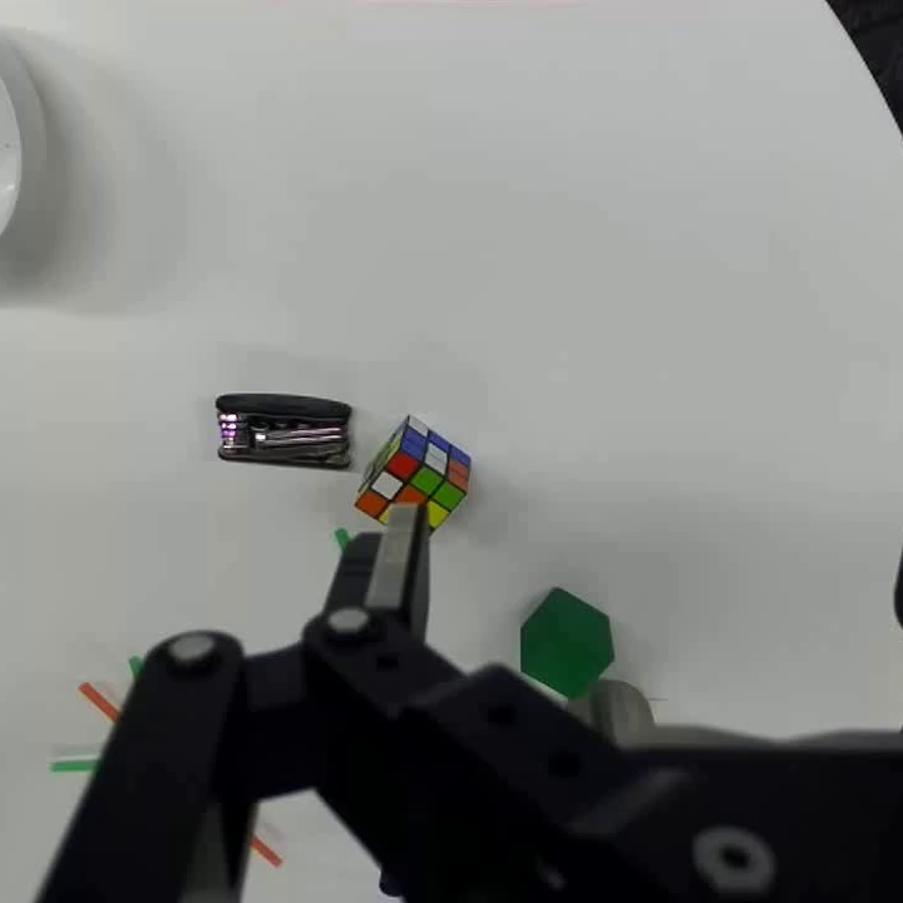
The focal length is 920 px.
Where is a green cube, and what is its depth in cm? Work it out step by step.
Position in the image: (568, 654)
Edges: (525, 619), (605, 669)
Size in pixels = √((605 − 525)² + (669 − 619)²) = 94 px
Real size ≈ 7.2 cm
Depth = focal length × real size ÷ size in pixels = 920 × 7.2 ÷ 94 = 70.5 cm
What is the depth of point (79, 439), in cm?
63.3
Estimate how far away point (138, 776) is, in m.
0.086
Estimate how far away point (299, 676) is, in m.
0.111
